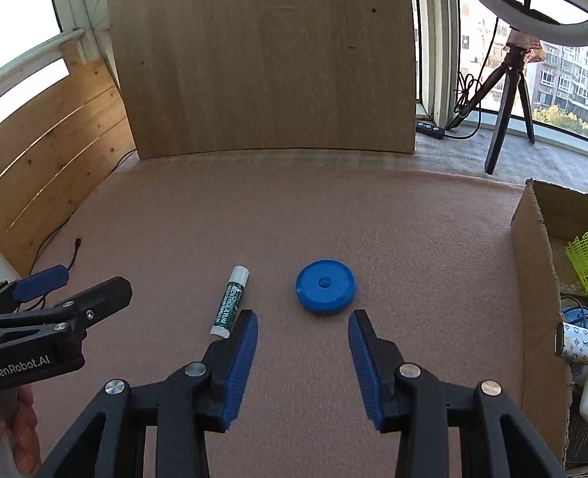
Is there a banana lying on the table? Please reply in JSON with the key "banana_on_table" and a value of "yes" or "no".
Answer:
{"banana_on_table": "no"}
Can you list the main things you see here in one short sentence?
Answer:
There is a blue disc, a green and white tube, black and blue gripper jaws, an open cardboard box, a brown board and a black tripod by the window.
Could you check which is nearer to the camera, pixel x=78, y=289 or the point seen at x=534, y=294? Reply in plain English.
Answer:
Closer: the point seen at x=534, y=294
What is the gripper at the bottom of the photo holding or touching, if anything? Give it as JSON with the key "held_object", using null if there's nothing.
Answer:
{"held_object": null}
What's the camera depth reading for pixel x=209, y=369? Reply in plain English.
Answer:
3.0 inches, roughly.
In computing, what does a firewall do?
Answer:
It filters network traffic to block unwanted connections.
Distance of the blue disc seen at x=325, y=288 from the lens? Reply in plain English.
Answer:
8.7 inches or so.
